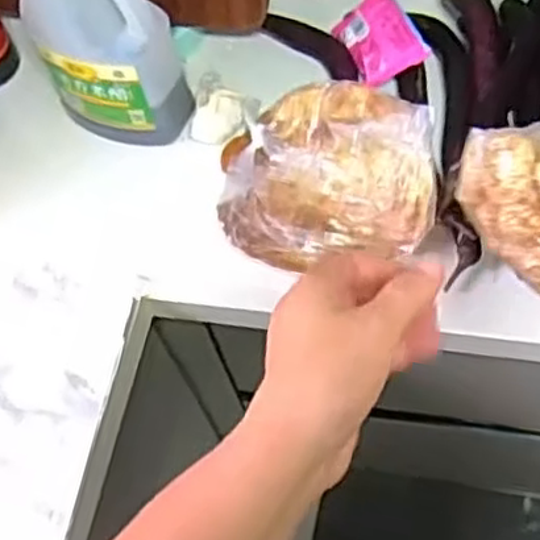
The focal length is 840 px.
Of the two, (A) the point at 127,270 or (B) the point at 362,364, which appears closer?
(B) the point at 362,364

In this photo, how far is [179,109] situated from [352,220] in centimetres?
22.6

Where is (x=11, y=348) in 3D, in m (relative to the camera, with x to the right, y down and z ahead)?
(-0.240, 0.072, 0.811)

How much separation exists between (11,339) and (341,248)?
32.1 centimetres

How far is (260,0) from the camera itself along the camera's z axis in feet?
2.90

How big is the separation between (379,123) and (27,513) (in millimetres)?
463

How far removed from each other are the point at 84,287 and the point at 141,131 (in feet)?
0.57

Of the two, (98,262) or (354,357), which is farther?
(98,262)

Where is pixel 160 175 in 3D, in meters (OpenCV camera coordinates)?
(-0.115, -0.099, 0.891)

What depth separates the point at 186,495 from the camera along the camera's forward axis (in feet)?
1.17

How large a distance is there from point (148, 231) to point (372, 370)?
51.2 cm

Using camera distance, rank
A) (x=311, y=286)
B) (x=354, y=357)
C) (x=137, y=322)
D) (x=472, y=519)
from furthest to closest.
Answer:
(x=472, y=519) → (x=137, y=322) → (x=311, y=286) → (x=354, y=357)

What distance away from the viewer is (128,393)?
81.1 centimetres

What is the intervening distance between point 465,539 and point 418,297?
1.10 m

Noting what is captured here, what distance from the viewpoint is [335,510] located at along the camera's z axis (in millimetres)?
1387

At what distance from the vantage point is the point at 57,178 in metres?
0.90

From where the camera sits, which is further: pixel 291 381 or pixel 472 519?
pixel 472 519

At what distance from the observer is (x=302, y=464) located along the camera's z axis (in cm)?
36.2

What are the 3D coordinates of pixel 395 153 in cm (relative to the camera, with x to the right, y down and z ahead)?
(11.6, -10.8, 77.1)

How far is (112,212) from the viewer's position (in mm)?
871

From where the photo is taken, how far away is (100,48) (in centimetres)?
79.4

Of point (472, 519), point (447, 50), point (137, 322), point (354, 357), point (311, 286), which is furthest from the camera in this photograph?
point (472, 519)

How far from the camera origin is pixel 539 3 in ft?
2.99
